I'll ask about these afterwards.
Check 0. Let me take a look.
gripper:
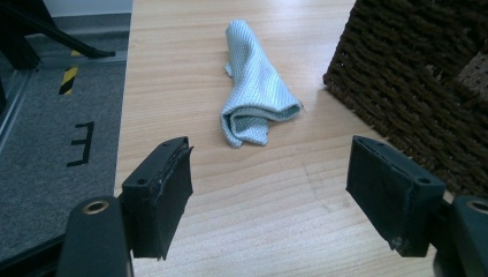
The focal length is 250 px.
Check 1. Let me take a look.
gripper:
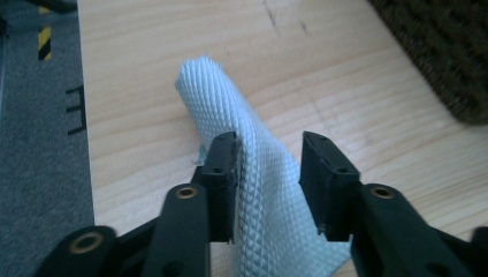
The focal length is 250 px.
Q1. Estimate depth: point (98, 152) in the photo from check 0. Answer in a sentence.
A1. From the look of it, point (98, 152) in the photo from check 0 is 35.5 in from the camera.

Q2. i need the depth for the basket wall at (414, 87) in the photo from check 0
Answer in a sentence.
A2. The distance from the camera to the basket wall at (414, 87) in the photo from check 0 is 7.3 in.

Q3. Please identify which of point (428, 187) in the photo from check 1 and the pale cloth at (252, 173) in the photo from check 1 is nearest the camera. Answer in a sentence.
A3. Comparing point (428, 187) in the photo from check 1 with the pale cloth at (252, 173) in the photo from check 1, the nearer to the camera is the pale cloth at (252, 173) in the photo from check 1.

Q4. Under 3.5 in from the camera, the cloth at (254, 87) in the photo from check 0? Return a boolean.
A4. false

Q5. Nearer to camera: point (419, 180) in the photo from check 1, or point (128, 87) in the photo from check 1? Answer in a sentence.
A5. Weighing point (419, 180) in the photo from check 1 against point (128, 87) in the photo from check 1 for camera distance, the nearer is point (419, 180) in the photo from check 1.

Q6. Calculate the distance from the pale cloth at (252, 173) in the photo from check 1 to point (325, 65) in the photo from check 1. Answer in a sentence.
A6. distance from the pale cloth at (252, 173) in the photo from check 1 to point (325, 65) in the photo from check 1 is roughly 4.7 in

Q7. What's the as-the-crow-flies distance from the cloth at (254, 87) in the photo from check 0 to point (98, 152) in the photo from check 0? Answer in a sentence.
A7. Between the cloth at (254, 87) in the photo from check 0 and point (98, 152) in the photo from check 0, the distance is 34.9 in.

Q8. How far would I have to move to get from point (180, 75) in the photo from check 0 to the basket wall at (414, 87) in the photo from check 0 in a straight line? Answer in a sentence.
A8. A string stretched from point (180, 75) in the photo from check 0 to the basket wall at (414, 87) in the photo from check 0 would measure 8.4 in.

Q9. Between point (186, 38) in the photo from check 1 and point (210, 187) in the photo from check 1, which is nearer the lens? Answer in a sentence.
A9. Point (210, 187) in the photo from check 1 and point (186, 38) in the photo from check 1 differ in depth, and the closer of them is point (210, 187) in the photo from check 1.

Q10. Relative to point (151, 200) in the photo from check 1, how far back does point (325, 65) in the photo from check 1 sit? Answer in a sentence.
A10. Depth-wise, point (325, 65) in the photo from check 1 exceeds point (151, 200) in the photo from check 1 by 1.4 in.

